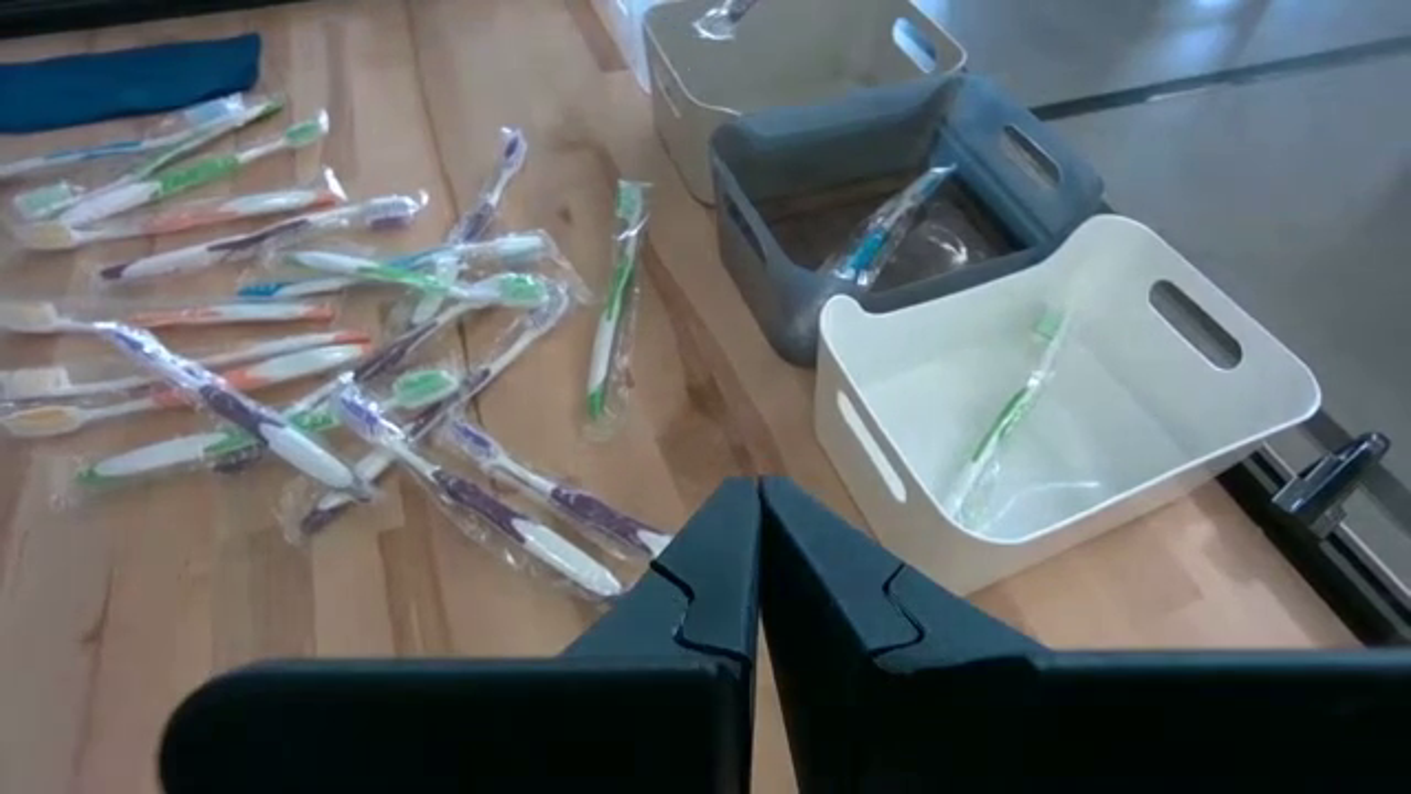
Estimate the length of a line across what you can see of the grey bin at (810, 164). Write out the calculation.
Real size ≈ 20.6 cm
Edge pixels: (726, 264), (1037, 122)
Size in pixels = √((1037 − 726)² + (264 − 122)²) = 342 px
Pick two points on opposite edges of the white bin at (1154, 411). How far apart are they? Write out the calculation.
Real size ≈ 20.6 cm
Edge pixels: (840, 473), (1228, 298)
Size in pixels = √((1228 − 840)² + (473 − 298)²) = 426 px
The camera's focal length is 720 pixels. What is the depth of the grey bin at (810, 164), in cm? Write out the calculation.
Depth = focal length × real size / size in pixels = 720 × 20.6 / 342 = 43.4 cm
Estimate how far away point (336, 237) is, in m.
0.47
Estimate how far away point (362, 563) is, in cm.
33.6
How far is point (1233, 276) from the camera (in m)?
1.64
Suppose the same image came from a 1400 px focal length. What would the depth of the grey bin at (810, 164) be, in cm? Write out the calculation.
Depth = focal length × real size / size in pixels = 1400 × 20.6 / 342 = 84.3 cm
